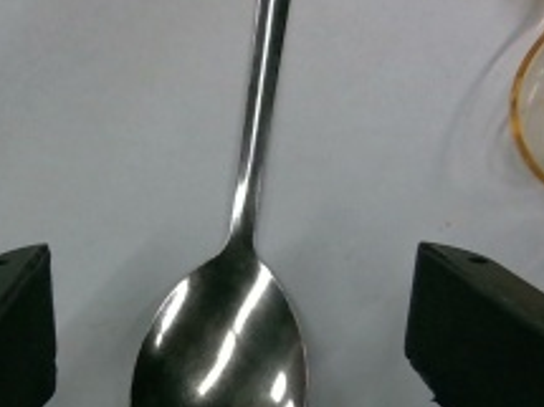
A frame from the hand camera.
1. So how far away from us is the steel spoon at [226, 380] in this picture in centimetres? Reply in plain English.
Relative to the camera, the steel spoon at [226, 380] sits at a depth of 11cm.
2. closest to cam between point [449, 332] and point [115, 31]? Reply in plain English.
When point [449, 332] and point [115, 31] are compared by distance to the camera, the closer is point [449, 332].
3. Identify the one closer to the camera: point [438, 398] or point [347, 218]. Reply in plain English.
Out of point [438, 398] and point [347, 218], closest to the camera is point [438, 398].
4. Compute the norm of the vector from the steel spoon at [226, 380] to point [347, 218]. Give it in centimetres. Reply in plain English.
Measured point to point, the steel spoon at [226, 380] and point [347, 218] are 4cm apart.
